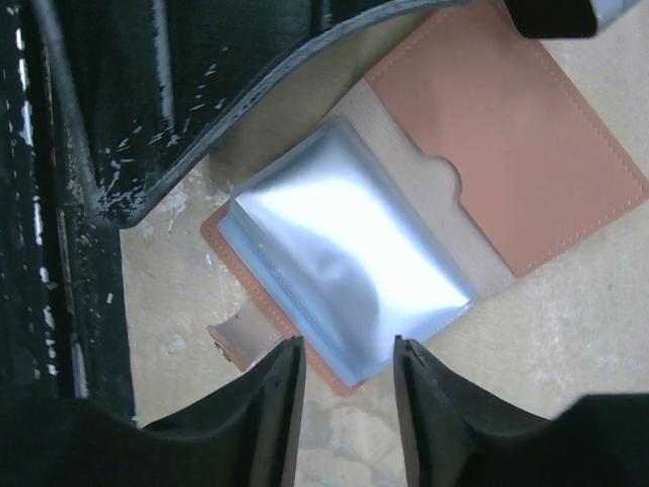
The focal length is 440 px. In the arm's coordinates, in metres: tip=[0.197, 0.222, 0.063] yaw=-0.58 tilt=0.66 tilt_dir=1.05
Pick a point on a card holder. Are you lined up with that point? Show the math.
Card holder: at (510, 167)
Where the gripper would land if lowered vertically: (354, 319)
Error right in the image ≈ 0.069 m
Error up in the image ≈ 0.068 m
Image right, in the arm's axes = (cos(yaw), sin(yaw)) = (cos(-0.58), sin(-0.58)) = (0.836, -0.548)
Image up, in the arm's axes = (-sin(yaw), cos(yaw)) = (0.548, 0.836)
Move = error right · image right + error up · image up = 0.069 · (0.836, -0.548) + 0.068 · (0.548, 0.836) = (0.095, 0.019) m
Goal = tip + move = (0.197, 0.222) + (0.095, 0.019) = (0.292, 0.241) m
Length of the move = √(0.095² + 0.019²) = 0.097 m
Lined up (within 0.02 m)? 0.097 ≥ 0.02, so no
